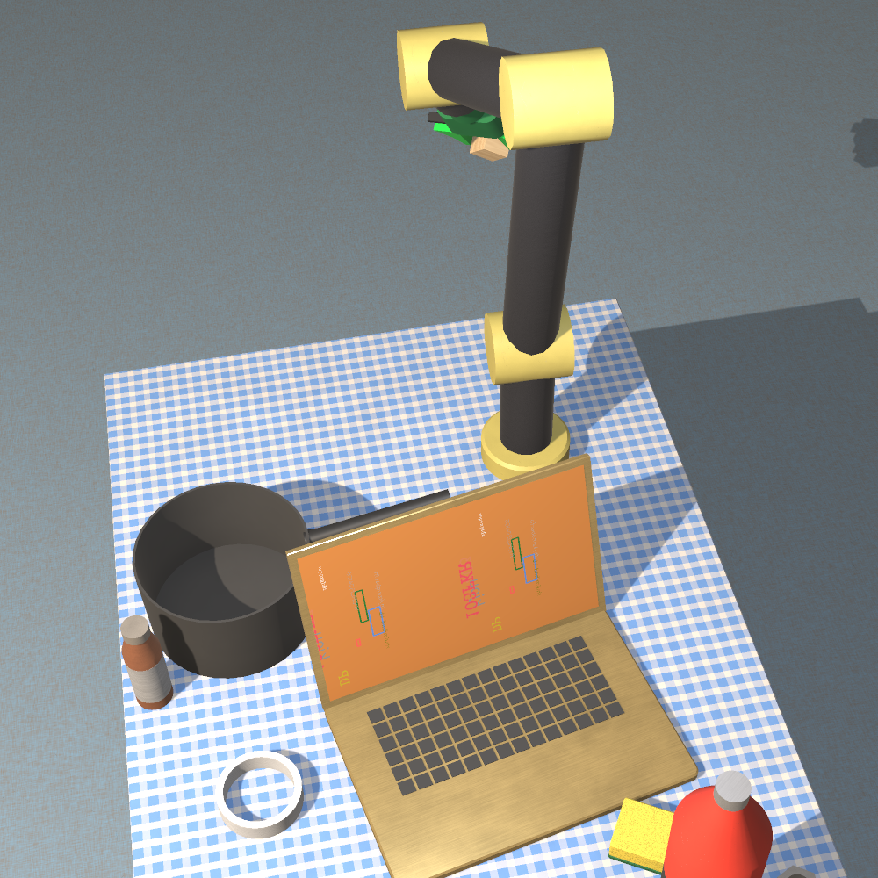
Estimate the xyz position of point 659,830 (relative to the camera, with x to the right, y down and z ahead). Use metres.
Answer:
(0.227, 0.403, 1.534)

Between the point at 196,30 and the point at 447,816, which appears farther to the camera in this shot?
the point at 196,30

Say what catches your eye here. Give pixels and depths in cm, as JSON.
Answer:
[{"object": "bottle", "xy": [146, 664], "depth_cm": 161.0}]

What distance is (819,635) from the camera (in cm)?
251.2

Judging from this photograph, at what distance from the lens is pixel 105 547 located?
8.757ft

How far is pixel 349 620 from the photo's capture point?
161.5cm

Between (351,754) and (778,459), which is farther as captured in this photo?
(778,459)

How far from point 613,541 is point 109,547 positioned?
1169mm

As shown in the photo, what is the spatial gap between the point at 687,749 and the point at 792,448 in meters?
1.278

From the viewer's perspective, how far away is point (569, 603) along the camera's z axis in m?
1.715

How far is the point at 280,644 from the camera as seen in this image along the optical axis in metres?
1.691

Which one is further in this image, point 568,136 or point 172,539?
point 172,539

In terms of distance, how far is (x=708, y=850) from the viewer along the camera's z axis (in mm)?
1280

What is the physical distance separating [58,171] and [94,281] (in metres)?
0.399

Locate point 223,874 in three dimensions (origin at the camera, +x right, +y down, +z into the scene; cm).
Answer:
(-22.3, 45.2, 154.3)

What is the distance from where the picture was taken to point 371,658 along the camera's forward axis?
1649mm

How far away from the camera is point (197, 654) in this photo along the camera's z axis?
1.670m

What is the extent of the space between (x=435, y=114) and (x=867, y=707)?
1.234 meters
